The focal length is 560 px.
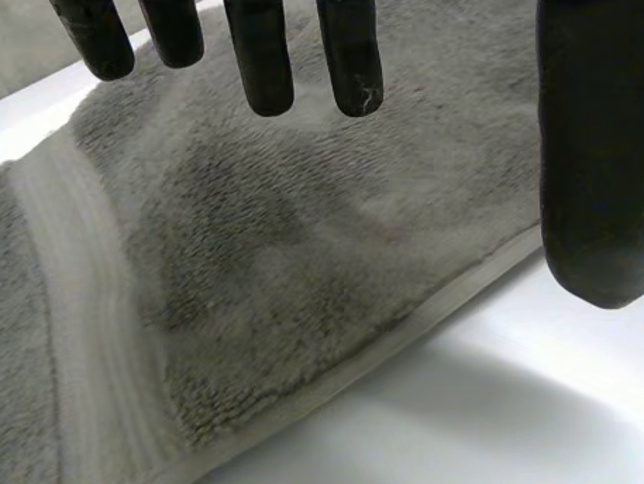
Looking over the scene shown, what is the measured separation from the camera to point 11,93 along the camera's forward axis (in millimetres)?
645

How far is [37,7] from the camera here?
63.9cm

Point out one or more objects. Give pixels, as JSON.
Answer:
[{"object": "towel", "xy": [244, 246]}]

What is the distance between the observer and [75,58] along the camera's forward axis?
67.9cm

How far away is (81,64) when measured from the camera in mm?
662
